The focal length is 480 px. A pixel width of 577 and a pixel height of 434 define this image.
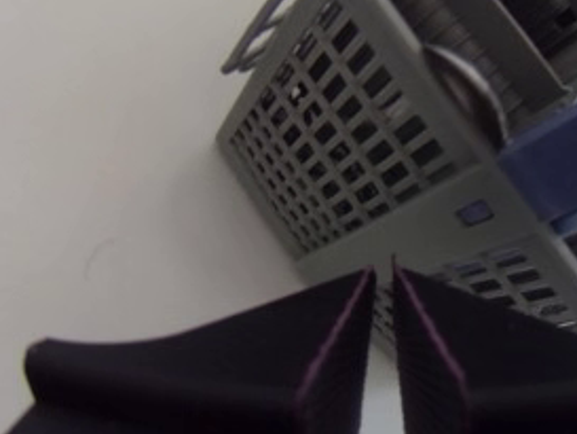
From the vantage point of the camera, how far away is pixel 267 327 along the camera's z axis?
0.068 metres

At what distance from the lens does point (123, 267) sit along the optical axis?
174 millimetres

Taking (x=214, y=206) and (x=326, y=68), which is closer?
(x=326, y=68)

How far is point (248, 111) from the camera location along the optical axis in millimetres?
169

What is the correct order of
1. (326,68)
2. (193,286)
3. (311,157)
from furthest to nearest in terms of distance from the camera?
(193,286)
(311,157)
(326,68)

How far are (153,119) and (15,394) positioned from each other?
123 mm

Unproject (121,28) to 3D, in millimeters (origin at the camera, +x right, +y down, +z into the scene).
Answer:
(-79, -82, 198)

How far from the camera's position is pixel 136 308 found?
17.2 cm

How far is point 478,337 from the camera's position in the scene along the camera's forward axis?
0.199 ft

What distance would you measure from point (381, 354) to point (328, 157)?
10.0cm

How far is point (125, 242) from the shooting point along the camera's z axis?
0.581ft

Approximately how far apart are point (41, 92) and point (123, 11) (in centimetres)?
5.6

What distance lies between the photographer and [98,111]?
185mm

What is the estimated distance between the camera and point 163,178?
0.190 meters

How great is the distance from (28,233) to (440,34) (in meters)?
0.179

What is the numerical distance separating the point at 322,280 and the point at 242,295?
32 millimetres

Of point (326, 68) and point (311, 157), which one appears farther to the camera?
point (311, 157)

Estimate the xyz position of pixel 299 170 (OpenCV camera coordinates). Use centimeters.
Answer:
(0.3, -1.6, 16.1)

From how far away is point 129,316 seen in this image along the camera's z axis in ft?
0.558

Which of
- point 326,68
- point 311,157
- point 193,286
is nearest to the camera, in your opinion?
point 326,68

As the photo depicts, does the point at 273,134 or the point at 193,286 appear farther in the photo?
the point at 193,286

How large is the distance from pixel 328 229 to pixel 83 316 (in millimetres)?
96

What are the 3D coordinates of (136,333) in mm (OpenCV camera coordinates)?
(-57, 44, 169)
